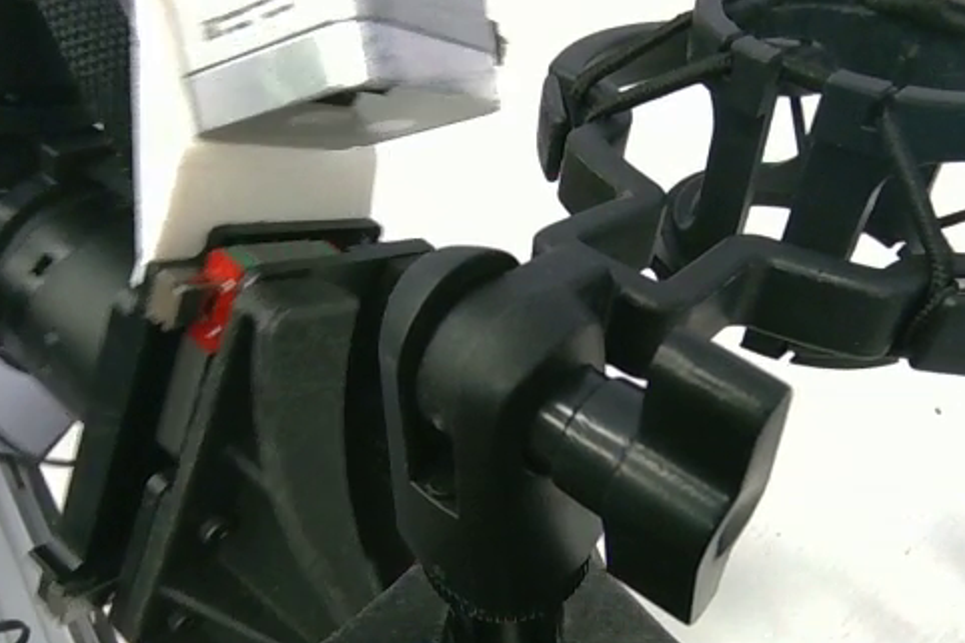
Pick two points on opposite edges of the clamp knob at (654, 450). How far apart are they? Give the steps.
True size ≈ 2.0 cm
Endpoints: (607, 534), (715, 345)
Apparent size = √((715 − 607)² + (534 − 345)²) = 218 px
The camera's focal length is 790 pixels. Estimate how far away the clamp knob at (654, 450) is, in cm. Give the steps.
Depth = focal length × true size ÷ apparent size = 790 × 2.0 ÷ 218 = 7.2 cm
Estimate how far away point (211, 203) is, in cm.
13.8
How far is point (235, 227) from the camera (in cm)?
14.5
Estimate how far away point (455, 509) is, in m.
0.08
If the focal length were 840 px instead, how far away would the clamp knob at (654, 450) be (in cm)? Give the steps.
Depth = focal length × true size ÷ apparent size = 840 × 2.0 ÷ 218 = 7.7 cm
